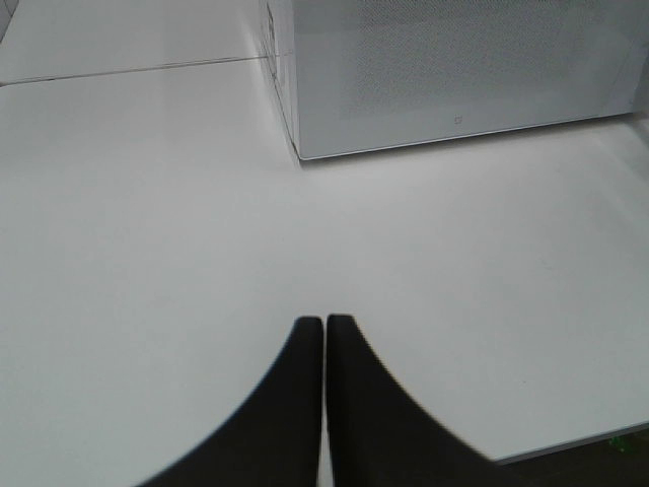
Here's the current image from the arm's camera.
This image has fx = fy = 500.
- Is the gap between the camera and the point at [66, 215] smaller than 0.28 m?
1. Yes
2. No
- 2.
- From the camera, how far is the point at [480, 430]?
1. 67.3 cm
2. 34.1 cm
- 2.
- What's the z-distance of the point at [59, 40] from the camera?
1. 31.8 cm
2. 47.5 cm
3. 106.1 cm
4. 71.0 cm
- 4.
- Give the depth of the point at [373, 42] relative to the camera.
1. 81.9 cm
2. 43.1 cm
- 2.
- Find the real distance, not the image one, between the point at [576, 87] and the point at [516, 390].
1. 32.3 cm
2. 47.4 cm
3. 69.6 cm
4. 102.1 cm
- 1.
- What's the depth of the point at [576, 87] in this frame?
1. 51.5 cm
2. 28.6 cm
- 1.
